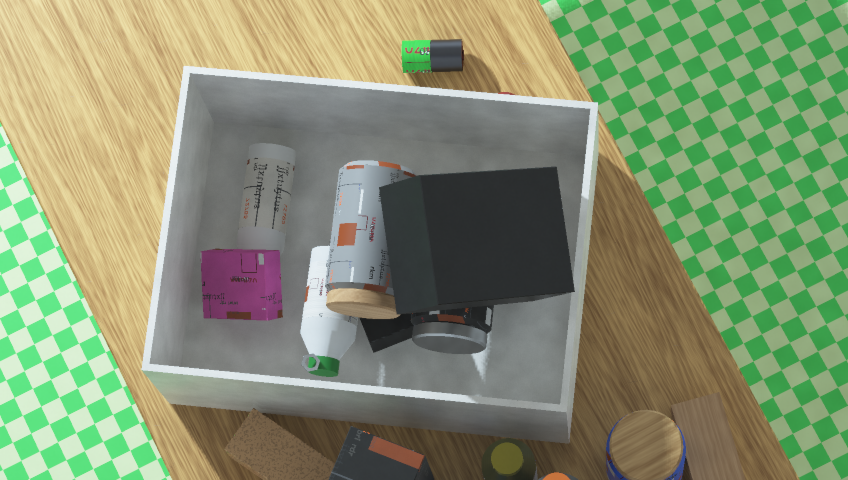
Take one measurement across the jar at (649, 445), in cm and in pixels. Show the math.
Real size ~ 7.3 cm
Opposite edges: (607, 445), (685, 445)
Size in pixels = 685 - 607 = 78 px
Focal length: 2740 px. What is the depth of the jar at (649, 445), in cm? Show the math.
Distance = focal length * real size / size in pixels = 2740 * 7.3 / 78 = 256.4 cm
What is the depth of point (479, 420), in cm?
263.0
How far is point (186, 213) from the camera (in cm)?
269.4
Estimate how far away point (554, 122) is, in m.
2.66
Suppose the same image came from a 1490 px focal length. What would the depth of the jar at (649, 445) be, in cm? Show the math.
Distance = focal length * real size / size in pixels = 1490 * 7.3 / 78 = 139.4 cm
